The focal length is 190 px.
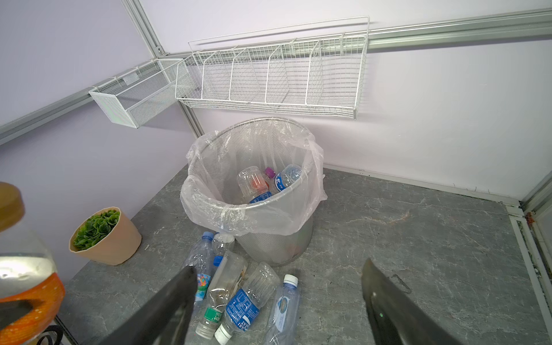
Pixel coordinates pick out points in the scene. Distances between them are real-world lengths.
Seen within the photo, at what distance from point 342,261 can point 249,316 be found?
249mm

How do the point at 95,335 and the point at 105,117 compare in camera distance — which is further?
the point at 105,117

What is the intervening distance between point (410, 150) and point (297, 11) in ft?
1.571

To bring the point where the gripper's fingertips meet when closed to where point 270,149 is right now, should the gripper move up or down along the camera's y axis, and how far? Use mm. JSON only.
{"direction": "up", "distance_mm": 93}

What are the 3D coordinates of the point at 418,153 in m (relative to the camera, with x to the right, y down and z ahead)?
(0.415, -0.034, 0.575)

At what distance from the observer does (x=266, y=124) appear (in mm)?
489

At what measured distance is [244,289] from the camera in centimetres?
43.7

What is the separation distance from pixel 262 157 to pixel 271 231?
0.258 metres

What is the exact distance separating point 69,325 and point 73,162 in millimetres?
419

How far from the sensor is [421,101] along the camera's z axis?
488mm

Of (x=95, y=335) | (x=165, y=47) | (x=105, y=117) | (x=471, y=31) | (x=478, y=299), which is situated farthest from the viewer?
(x=165, y=47)

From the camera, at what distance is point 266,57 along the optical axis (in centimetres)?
57.4

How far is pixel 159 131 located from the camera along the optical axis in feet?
2.683

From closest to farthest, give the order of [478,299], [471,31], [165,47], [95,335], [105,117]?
[471,31], [478,299], [95,335], [105,117], [165,47]

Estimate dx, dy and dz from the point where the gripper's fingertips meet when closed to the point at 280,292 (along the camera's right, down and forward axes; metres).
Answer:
(0.004, 0.227, 0.360)

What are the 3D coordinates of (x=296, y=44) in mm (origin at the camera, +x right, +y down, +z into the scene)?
(47, -302, 514)

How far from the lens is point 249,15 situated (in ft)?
1.738

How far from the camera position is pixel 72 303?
54.7cm

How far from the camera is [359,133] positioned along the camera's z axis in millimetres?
615

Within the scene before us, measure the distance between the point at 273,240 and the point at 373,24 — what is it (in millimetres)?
495

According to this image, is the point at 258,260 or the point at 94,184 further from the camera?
the point at 94,184

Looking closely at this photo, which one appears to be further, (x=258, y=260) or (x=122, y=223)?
(x=122, y=223)

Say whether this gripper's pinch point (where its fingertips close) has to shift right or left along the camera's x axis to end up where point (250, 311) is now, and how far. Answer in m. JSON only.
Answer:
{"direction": "left", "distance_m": 0.058}

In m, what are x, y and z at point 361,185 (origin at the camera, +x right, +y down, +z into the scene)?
(0.270, 0.060, 0.636)

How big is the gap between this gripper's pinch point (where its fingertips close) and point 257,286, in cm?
39.9

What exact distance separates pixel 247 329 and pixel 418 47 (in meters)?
0.694

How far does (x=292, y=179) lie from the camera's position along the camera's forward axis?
47.6 centimetres
